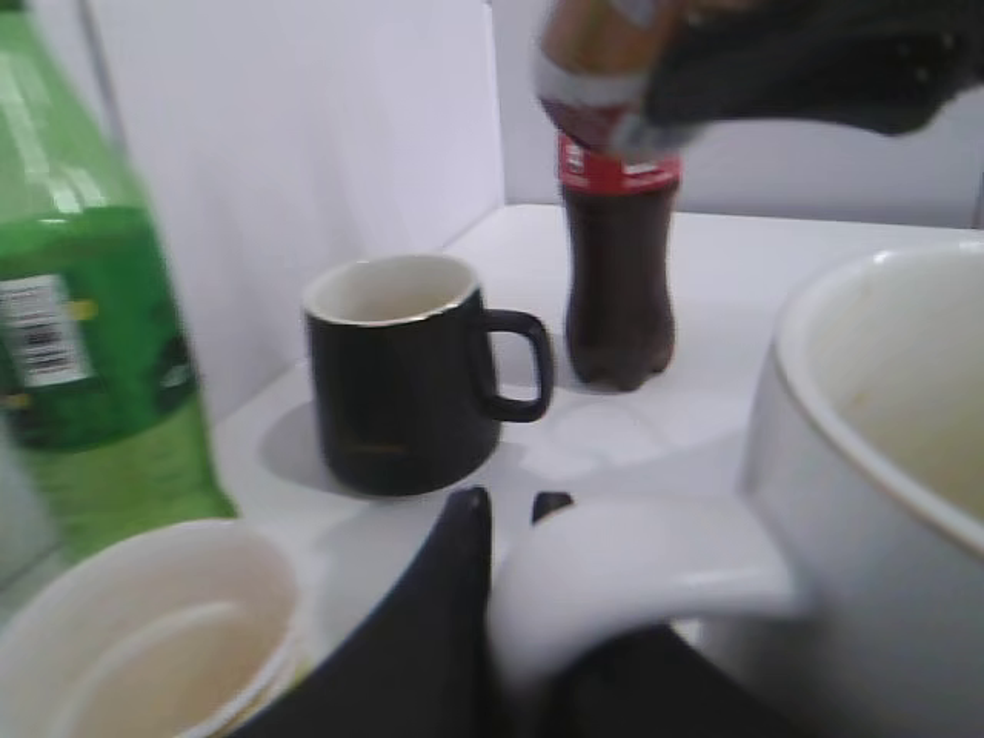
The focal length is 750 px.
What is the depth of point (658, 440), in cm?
36.9
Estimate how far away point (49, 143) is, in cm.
21.4
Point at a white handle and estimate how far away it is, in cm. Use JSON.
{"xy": [646, 575], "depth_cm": 7.2}
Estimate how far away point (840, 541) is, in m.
0.070
